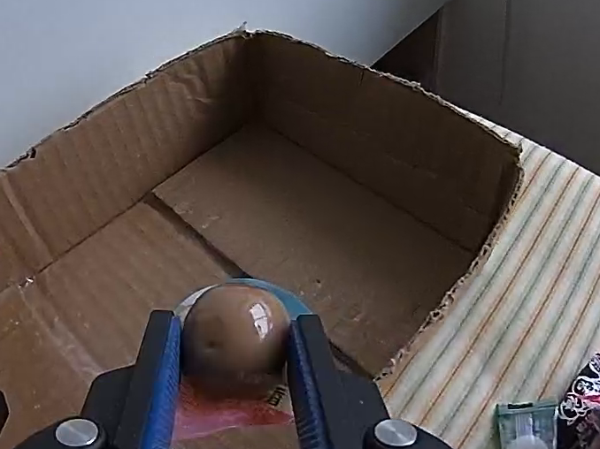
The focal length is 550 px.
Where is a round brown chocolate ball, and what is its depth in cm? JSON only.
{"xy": [236, 325], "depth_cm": 11.5}
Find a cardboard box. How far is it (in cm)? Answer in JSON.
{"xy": [291, 165], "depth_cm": 28.6}
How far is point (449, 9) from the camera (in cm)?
66.9
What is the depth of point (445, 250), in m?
0.23
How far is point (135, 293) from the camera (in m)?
0.24
